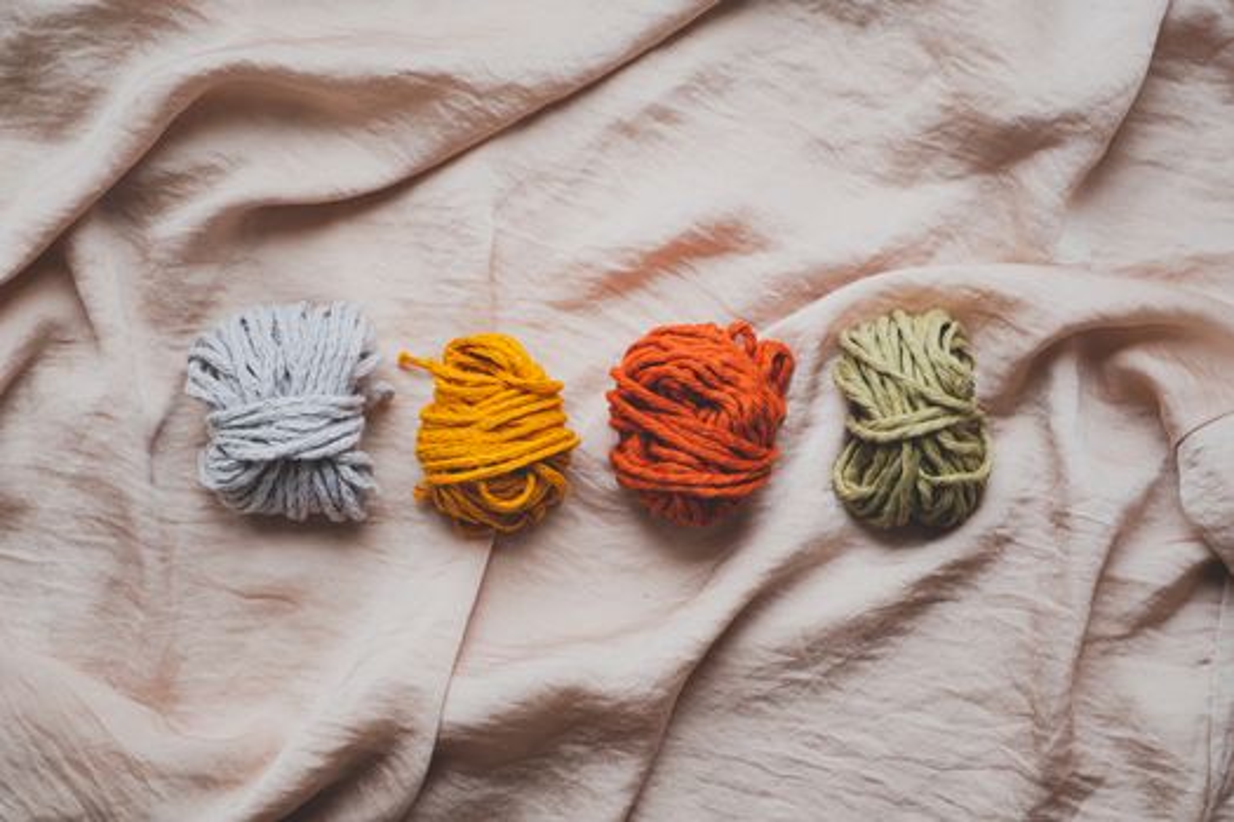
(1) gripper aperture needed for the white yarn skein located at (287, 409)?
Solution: 7.5 centimetres
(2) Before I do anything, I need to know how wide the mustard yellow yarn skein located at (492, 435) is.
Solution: 5.6 centimetres
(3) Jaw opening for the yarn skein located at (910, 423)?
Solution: 5.2 centimetres
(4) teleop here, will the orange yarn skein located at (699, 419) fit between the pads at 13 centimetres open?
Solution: yes
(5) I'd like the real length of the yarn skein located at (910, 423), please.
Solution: 8.0 centimetres
